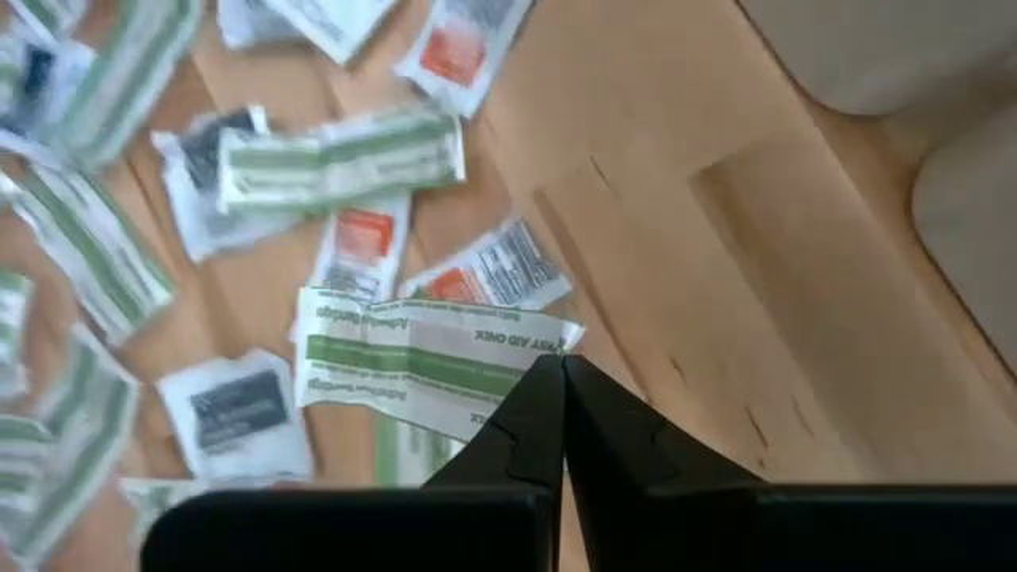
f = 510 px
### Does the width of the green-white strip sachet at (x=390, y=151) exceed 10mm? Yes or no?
Yes.

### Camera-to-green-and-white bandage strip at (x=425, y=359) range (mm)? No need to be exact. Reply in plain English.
Its depth is about 175mm.

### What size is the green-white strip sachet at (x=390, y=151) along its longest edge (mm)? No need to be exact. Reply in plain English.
It's about 88mm long.

